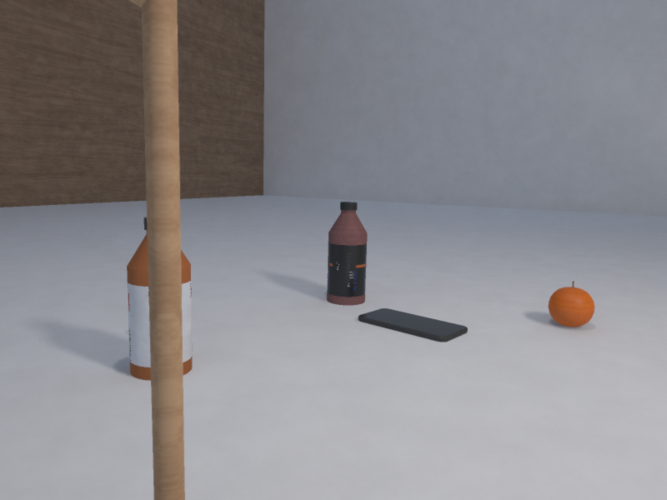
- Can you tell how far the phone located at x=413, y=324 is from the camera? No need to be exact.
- 0.79 m
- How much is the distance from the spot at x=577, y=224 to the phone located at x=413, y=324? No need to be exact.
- 2.15 m
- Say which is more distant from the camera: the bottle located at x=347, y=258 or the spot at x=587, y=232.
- the spot at x=587, y=232
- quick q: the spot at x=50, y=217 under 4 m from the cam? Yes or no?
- yes
